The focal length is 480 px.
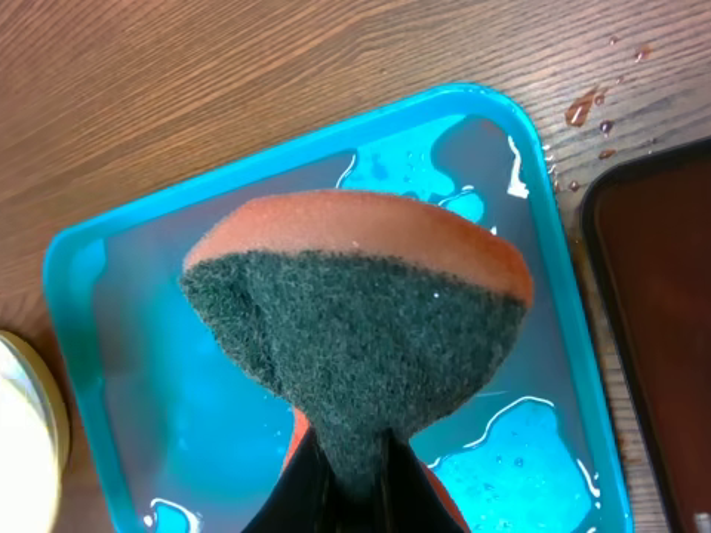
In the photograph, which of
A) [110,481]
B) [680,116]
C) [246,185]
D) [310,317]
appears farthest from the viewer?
[110,481]

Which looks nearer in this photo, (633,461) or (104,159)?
(633,461)

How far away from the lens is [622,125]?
9.90 inches

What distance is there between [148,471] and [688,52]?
0.483 meters

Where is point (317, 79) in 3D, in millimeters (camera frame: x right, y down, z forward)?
(-25, -122, 312)

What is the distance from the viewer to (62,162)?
1.343 feet

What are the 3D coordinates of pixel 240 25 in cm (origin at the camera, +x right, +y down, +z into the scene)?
(-7.9, -16.6, 32.8)

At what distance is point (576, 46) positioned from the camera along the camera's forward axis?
0.255 m

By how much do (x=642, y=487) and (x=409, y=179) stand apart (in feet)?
0.726

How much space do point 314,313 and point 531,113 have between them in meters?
0.238

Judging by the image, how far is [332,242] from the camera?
0.072m

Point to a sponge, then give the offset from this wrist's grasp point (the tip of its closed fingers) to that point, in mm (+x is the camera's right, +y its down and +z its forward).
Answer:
(357, 317), offset (1, -27, -21)

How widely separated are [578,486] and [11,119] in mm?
534

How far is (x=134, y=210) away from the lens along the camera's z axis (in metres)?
0.373

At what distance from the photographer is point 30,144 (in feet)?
1.386

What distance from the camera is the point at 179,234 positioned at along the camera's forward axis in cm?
36.9

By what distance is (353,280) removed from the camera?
0.072m

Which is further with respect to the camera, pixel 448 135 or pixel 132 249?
pixel 132 249
